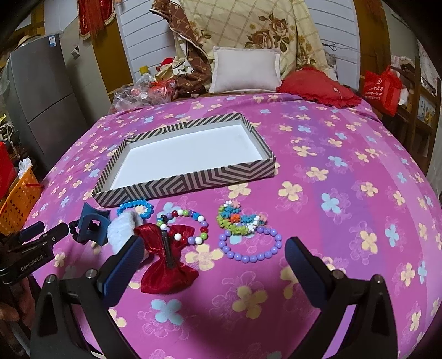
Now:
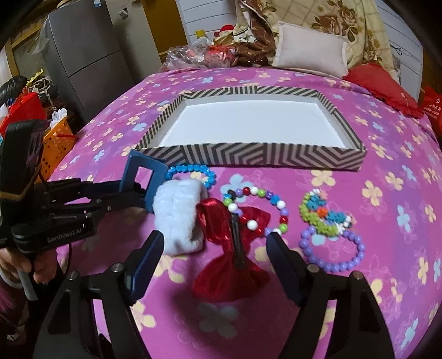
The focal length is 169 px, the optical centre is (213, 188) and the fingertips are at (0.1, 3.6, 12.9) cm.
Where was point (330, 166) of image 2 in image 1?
[243, 179]
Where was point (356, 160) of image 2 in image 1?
[267, 167]
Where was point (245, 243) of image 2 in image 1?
[175, 251]
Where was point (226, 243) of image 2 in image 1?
[161, 252]
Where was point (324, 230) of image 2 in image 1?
[236, 231]
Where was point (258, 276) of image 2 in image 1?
[186, 272]
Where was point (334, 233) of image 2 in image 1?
[245, 231]
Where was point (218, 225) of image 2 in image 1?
[153, 241]
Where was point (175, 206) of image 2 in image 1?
[120, 234]
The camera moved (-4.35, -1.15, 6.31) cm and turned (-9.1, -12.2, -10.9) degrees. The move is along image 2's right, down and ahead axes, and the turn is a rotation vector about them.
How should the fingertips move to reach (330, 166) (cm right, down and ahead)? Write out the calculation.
Same point in image 1: (243, 179)
Lens distortion: too large to triangulate
Depth by eye ~ 18.0 cm
Right of the camera ~ 15.2 cm
Down from the camera ~ -3.0 cm
Offset = (right, down, depth) - fingertips = (15.2, -3.0, 18.0) - (0.1, 3.6, 12.9) = (15.1, -6.6, 5.1) cm
If I closed now, would that point be between the fingertips? no
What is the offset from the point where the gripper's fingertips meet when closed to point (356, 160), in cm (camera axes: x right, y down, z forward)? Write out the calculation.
Same point in image 1: (267, 167)
Lens distortion: too large to triangulate
Depth by eye ~ 15.9 cm
Right of the camera ~ 18.7 cm
Down from the camera ~ -3.8 cm
Offset = (right, down, depth) - fingertips = (18.7, -3.8, 15.9) - (0.1, 3.6, 12.9) = (18.6, -7.4, 3.0) cm
If I closed now, would that point be between the fingertips? no
